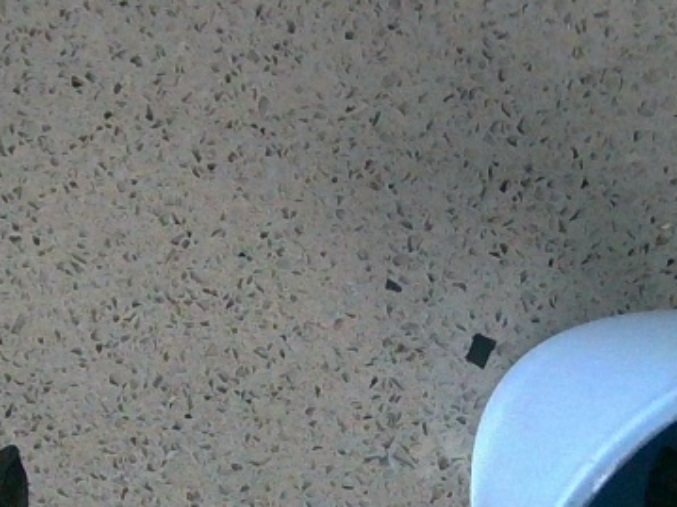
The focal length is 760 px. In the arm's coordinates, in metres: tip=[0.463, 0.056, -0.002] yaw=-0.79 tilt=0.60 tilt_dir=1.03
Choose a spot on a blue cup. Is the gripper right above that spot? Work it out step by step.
Blue cup: pixel (544, 477)
Spot straight below the gripper: (346, 424)
Offset right in the image ≈ 0.026 m
Offset up in the image ≈ 0.002 m
Image right, in the arm's axes = (cos(yaw), sin(yaw)) = (cos(-0.79), sin(-0.79)) = (0.704, -0.710)
Image up, in the arm's axes = (-sin(yaw), cos(yaw)) = (0.710, 0.704)
Move = offset right × image right + offset up × image up = 0.026 × (0.704, -0.710) + 0.002 × (0.710, 0.704) = (0.020, -0.017) m
Target = tip + move = (0.463, 0.056) + (0.020, -0.017) = (0.483, 0.039) m
Length of the move = √(0.020² + (-0.017)²) = 0.026 m
Lined up (within 0.02 m)? 0.026 ≥ 0.02, so no
